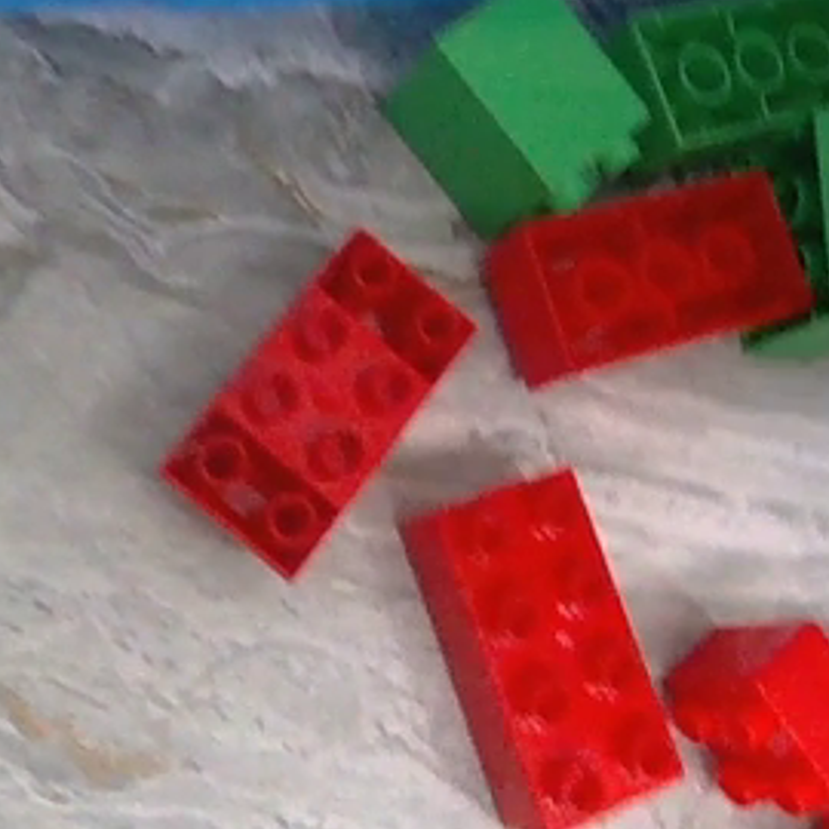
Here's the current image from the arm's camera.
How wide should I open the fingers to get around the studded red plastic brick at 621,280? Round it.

~3 cm.

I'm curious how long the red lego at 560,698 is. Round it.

~6 cm.

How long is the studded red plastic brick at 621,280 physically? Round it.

~7 cm.

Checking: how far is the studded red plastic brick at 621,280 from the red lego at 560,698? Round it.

~9 cm.

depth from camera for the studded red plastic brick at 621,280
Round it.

~25 cm.

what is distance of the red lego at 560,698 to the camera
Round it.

~22 cm.

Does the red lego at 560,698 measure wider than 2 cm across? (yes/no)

Yes.

